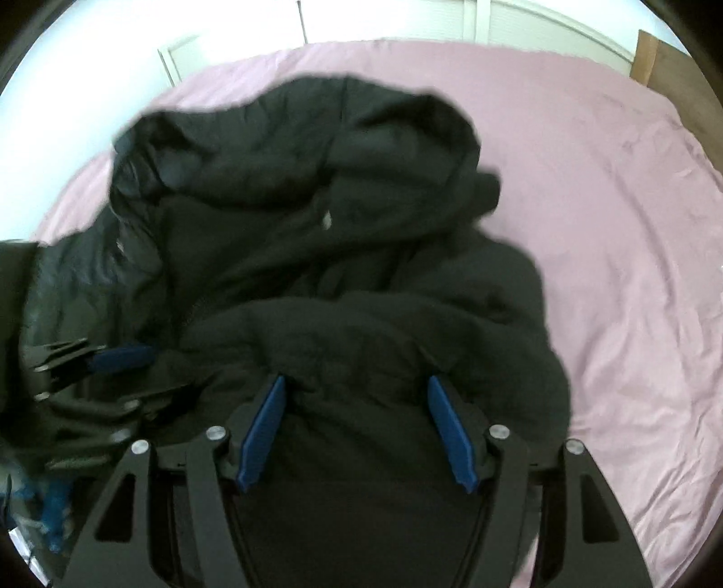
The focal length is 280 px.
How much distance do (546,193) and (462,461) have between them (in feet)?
0.91

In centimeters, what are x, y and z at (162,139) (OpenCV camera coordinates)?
(-23.1, -19.3, 22.6)

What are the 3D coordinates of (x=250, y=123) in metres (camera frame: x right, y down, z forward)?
(-0.140, -0.235, 0.289)

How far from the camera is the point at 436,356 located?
0.386 feet

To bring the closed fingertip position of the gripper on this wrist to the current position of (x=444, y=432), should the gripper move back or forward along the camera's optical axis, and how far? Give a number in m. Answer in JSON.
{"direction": "back", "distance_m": 0.040}

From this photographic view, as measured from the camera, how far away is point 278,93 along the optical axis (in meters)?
0.31

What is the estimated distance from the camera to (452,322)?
11.9 centimetres

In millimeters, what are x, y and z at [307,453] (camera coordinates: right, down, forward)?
(-21, 62, 103)

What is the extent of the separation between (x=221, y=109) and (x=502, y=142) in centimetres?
39.4

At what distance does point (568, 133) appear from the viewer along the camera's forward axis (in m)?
0.28

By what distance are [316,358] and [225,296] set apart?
0.10 metres

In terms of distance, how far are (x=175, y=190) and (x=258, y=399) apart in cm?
24.4

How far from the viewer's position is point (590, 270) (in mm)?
182

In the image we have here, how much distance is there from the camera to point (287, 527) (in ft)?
0.27

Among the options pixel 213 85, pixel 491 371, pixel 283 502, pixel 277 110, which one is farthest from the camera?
pixel 213 85

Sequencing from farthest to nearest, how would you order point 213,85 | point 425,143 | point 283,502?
1. point 213,85
2. point 425,143
3. point 283,502

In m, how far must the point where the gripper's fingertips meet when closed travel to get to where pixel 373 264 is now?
0.07

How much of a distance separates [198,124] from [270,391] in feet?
1.12

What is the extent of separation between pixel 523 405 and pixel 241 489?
0.11m

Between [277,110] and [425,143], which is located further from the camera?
[277,110]

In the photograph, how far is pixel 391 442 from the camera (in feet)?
0.33

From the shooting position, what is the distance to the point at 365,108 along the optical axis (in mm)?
268

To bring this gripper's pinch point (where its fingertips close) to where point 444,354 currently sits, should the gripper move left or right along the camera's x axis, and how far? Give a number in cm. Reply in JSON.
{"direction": "right", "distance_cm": 3.7}

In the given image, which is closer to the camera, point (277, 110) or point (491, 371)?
point (491, 371)

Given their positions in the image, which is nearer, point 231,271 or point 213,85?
point 231,271

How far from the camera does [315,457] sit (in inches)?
4.01

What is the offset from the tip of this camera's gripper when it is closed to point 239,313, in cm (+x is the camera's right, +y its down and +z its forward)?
(-6.2, -3.1, 0.6)
